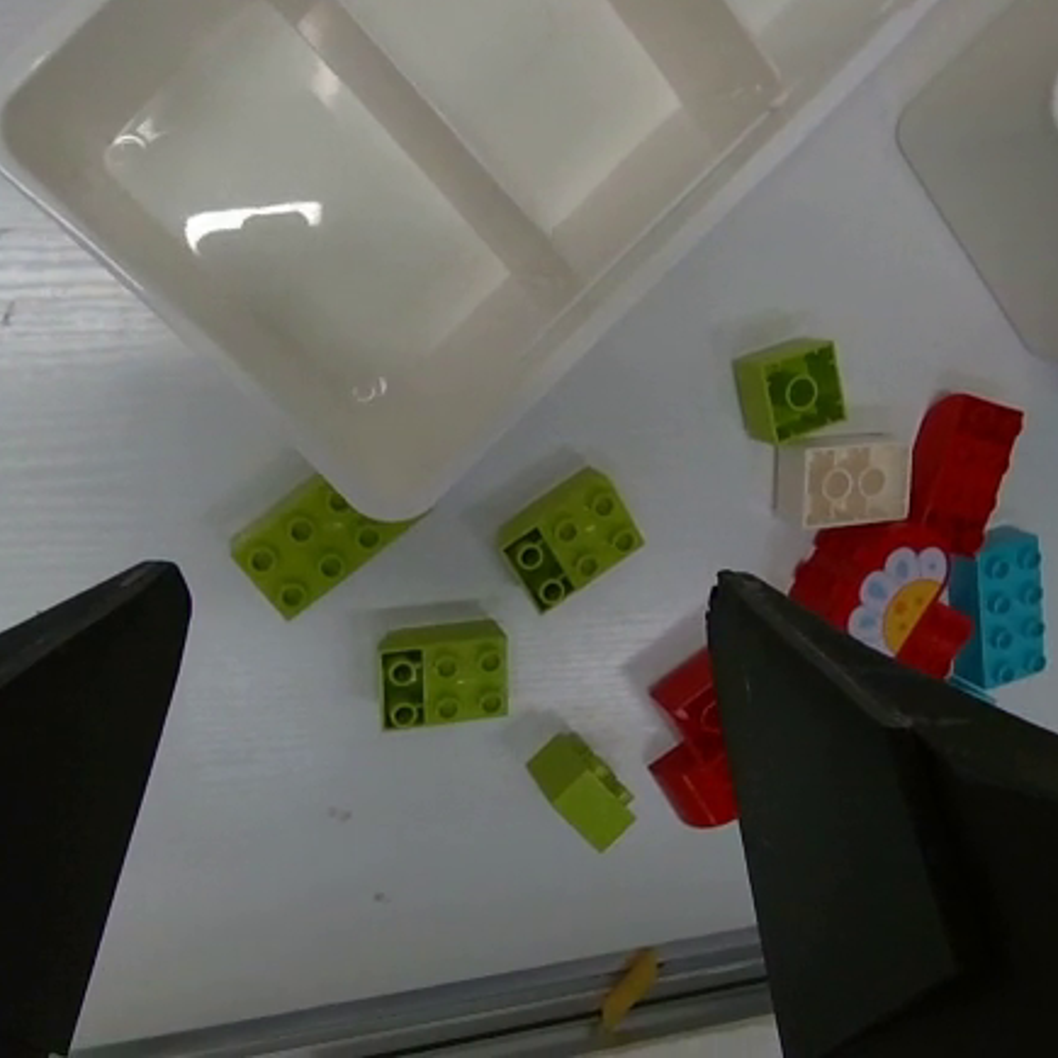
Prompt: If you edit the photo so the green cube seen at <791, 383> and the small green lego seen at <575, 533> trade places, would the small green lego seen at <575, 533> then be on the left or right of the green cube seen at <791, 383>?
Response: right

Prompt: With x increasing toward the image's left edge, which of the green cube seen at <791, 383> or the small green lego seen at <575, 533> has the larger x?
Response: the small green lego

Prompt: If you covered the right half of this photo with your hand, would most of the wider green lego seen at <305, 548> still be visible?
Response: yes

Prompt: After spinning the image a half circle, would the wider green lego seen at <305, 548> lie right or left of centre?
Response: right

